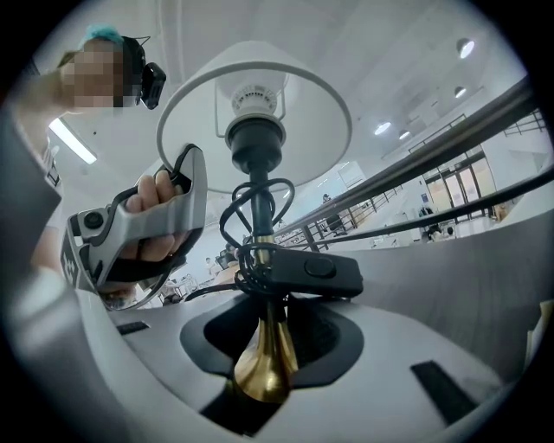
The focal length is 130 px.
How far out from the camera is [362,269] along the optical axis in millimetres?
376

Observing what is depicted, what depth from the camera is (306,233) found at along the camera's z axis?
110.9 centimetres

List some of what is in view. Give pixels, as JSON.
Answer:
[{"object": "white shade", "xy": [316, 113]}]
